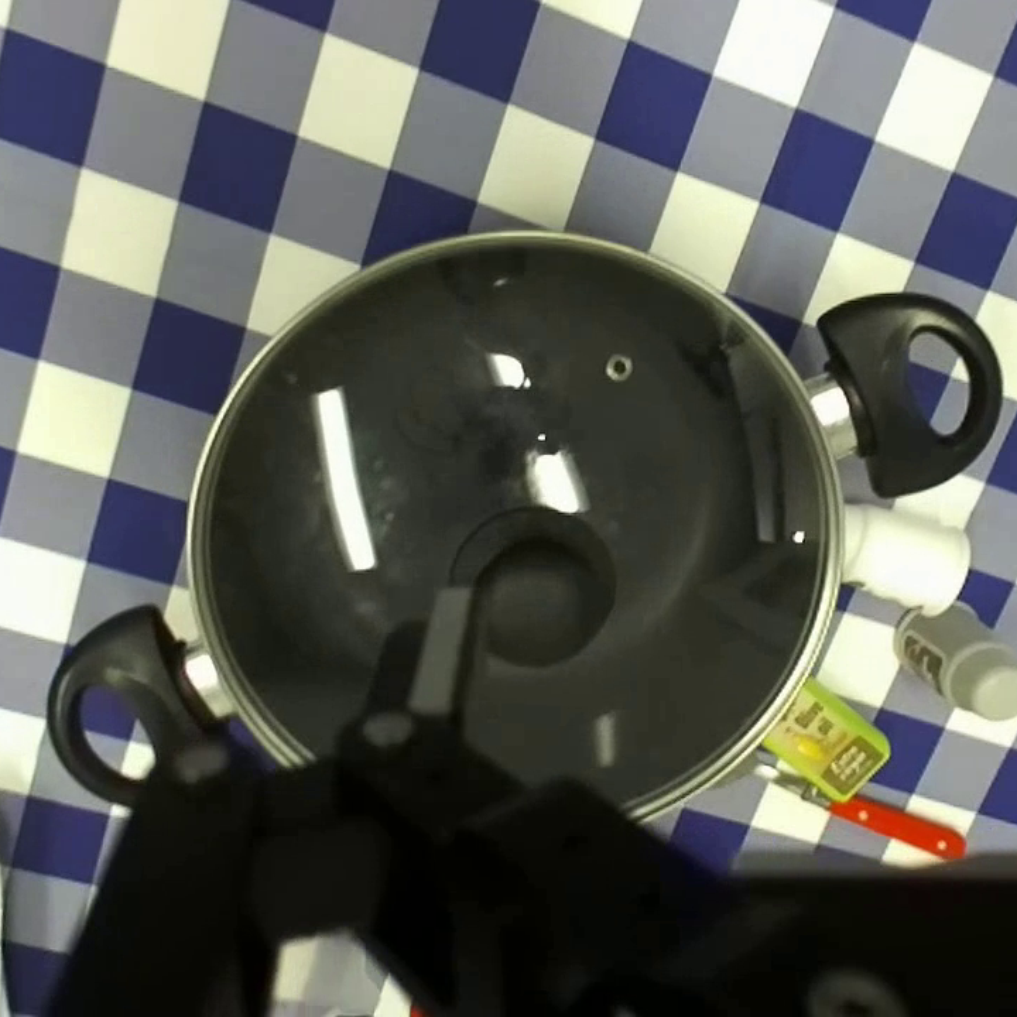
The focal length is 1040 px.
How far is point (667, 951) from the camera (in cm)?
7.9
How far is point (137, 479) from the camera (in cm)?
47.7
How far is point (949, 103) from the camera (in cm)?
46.5
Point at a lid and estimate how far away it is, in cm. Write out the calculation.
Location: (516, 421)
Opposite edges: (202, 464), (831, 559)
Size in the image = √((831 − 202)² + (559 − 464)²) = 636 px
Physical size ≈ 23.7 cm
Depth = focal length × physical size / size in the image = 1040 × 23.7 / 636 = 38.8 cm
